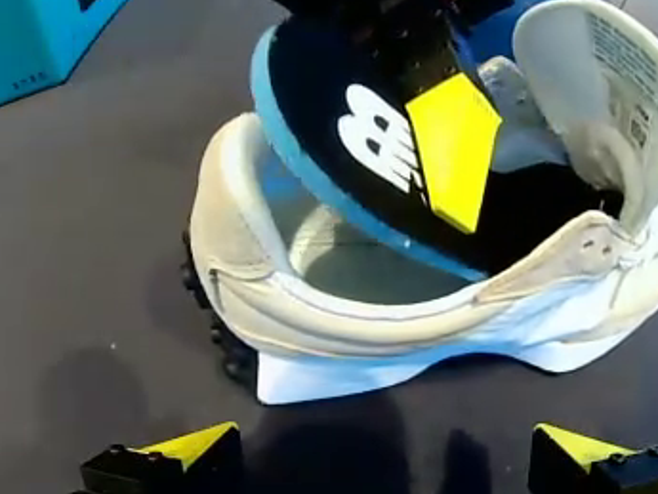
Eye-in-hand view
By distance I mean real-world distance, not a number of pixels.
Let me check the distance from point (424, 426) to point (573, 351).
8.6 cm.

Distance from camera to point (69, 205) minus distance to point (481, 334): what is it?
11.9 cm.

Less than 7 cm between the lens and point (573, 351)?
No.

Hey, which is nearer the camera, point (452, 468) or point (370, 134)?
Point (370, 134).

Point (424, 426) is how far from the camera?
17.5 cm.

How far away does point (481, 168) sit from the point where this was shot?
10.6 cm.

